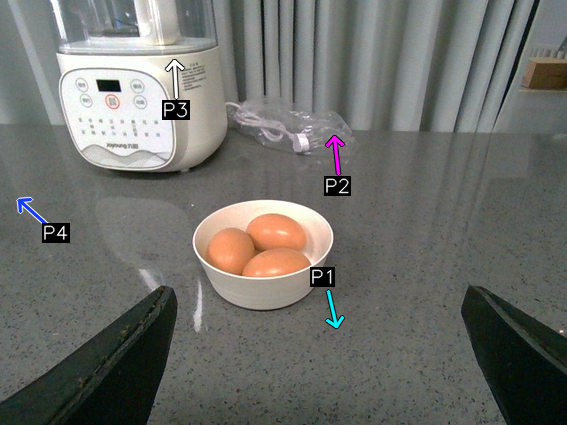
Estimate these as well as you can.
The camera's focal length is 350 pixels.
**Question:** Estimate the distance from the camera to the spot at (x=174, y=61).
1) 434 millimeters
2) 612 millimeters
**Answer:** 1

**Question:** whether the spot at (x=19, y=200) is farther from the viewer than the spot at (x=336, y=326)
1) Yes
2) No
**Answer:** 1

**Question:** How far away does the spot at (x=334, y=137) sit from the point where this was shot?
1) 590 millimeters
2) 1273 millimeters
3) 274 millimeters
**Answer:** 1

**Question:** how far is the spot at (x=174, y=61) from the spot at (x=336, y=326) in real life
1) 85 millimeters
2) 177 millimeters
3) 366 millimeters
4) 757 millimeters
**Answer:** 3

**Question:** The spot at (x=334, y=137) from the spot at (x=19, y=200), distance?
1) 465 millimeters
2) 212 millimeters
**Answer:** 1

